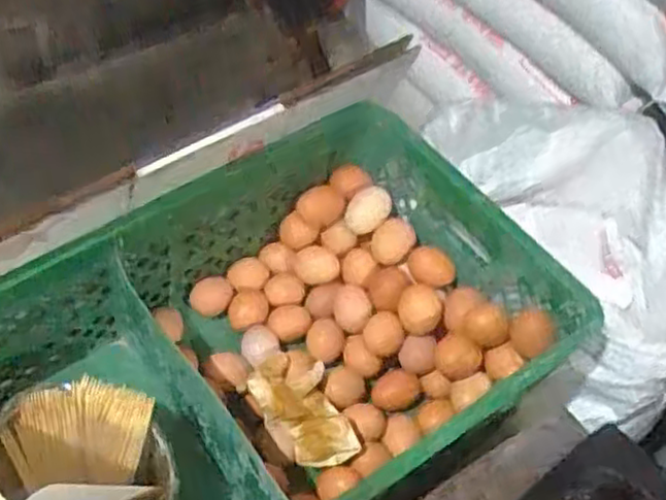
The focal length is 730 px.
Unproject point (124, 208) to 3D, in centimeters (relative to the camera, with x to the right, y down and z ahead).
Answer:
(-19.1, -3.8, 64.9)

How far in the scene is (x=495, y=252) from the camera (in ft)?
2.539

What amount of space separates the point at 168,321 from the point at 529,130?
0.546m

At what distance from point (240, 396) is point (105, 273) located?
0.597 feet

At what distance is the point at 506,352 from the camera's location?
745 millimetres

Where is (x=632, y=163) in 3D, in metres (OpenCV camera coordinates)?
(0.354, -0.100, 1.004)

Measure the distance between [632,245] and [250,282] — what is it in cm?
48.3

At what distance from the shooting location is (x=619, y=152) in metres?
1.017

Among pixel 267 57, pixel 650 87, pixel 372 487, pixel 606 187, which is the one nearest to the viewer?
pixel 372 487

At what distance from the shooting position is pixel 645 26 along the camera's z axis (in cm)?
135.4

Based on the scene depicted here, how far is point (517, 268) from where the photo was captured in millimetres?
758

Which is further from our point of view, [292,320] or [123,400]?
[292,320]

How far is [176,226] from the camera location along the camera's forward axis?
0.725 meters

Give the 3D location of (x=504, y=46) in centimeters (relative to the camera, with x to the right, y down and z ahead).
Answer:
(32.1, -39.3, 158.9)

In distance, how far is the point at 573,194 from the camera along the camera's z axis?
3.410ft

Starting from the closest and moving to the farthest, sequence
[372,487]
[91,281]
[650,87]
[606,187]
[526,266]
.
1. [372,487]
2. [91,281]
3. [526,266]
4. [606,187]
5. [650,87]

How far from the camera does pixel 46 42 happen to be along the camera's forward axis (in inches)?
64.99

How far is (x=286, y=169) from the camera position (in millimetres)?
794

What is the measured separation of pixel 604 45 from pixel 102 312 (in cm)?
105.4

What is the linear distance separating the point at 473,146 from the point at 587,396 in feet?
1.183

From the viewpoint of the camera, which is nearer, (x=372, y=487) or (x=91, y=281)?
(x=372, y=487)

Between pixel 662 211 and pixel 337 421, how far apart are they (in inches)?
20.05

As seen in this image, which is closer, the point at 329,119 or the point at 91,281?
the point at 91,281
